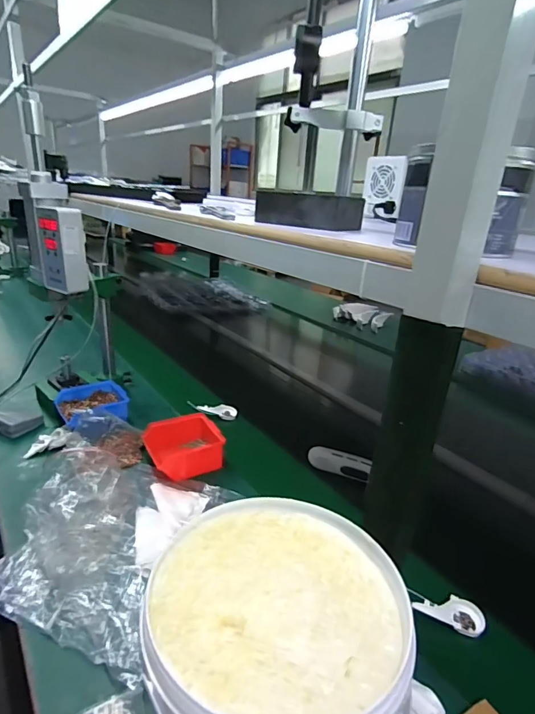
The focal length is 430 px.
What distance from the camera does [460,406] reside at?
1502 mm

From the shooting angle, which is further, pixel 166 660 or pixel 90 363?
pixel 90 363

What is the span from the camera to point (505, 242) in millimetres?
454

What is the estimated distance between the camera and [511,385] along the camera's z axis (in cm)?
133.1

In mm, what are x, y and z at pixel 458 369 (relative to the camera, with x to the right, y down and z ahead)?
(648, 45, 1465)

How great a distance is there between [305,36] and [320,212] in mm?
229

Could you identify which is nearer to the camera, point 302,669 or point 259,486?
point 302,669

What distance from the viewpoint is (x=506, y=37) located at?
0.989 feet

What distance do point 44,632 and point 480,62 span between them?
70.9 centimetres

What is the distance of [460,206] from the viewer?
34.5 cm

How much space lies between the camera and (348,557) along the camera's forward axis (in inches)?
16.93

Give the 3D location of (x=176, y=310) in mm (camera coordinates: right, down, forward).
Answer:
(-405, -202, 1909)

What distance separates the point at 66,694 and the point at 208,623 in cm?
22.6

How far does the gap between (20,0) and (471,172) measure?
2067mm

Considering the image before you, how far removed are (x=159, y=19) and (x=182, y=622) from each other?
2.668 meters

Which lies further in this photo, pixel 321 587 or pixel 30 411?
pixel 30 411

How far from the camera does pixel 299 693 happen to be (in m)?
0.307

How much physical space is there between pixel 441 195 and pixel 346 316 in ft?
5.267

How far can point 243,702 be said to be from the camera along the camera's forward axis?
0.969 feet

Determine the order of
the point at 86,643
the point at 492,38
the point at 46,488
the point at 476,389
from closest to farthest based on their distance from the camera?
the point at 492,38, the point at 86,643, the point at 46,488, the point at 476,389

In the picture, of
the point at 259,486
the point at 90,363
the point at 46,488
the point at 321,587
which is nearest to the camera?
the point at 321,587

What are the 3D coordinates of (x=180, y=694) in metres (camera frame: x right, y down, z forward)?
(-0.062, 0.240, 0.293)

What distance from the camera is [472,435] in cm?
148.0
